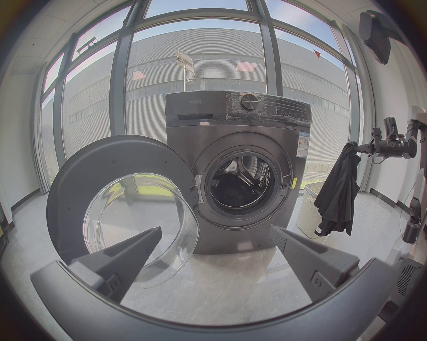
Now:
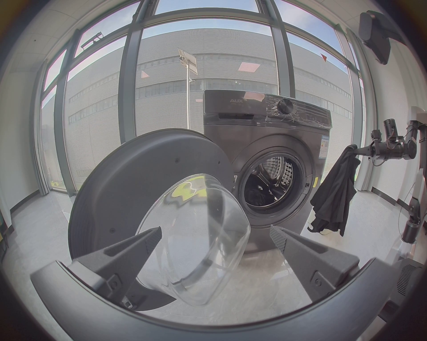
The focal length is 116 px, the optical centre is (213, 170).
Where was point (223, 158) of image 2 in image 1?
[173, 158]
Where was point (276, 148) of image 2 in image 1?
[242, 146]
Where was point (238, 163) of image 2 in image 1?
[202, 163]
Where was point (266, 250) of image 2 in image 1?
[246, 252]
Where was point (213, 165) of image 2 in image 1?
[158, 164]
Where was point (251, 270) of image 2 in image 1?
[226, 271]
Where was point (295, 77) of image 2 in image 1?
[283, 74]
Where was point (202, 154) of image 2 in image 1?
[142, 155]
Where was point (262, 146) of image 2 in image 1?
[225, 145]
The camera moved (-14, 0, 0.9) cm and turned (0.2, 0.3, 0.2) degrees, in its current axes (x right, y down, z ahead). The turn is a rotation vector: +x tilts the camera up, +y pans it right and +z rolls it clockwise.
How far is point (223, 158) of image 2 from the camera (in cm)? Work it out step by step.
Same point in image 1: (173, 158)
Lens distortion: small
Corrected for the turn = (173, 158) rotated by (-0.2, -0.3, -0.2) degrees = (172, 159)
Parallax in x = 172 - 223 = -51 px
Pixels from centre = 172 - 213 = -41 px
Depth = (focal length · move right - pixels from centre · move ahead) / parallax = (116 · (-14) - (-41) · 0.9) / (-51) = (-1624 - (-36.9)) / (-51) = -1587.1 / (-51) = 31.1 cm
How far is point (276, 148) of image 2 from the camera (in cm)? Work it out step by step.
Same point in image 1: (242, 146)
Lens distortion: too large to triangulate
Depth ≈ 41.2 cm
